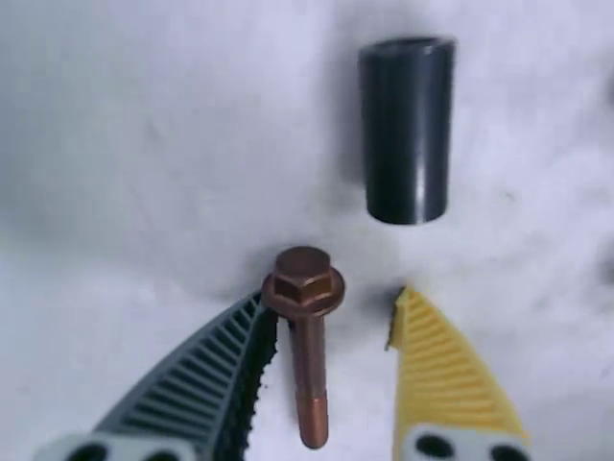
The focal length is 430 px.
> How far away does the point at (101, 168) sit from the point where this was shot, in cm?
I'd estimate 11.2 cm.
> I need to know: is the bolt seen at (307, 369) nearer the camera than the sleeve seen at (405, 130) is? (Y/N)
N
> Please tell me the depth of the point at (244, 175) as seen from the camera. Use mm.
Close to 112 mm.
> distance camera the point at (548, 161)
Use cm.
The point at (548, 161) sits about 10.9 cm away.
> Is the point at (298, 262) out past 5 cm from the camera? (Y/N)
Y
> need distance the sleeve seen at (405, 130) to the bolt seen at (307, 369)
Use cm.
Somewhere around 7.0 cm.
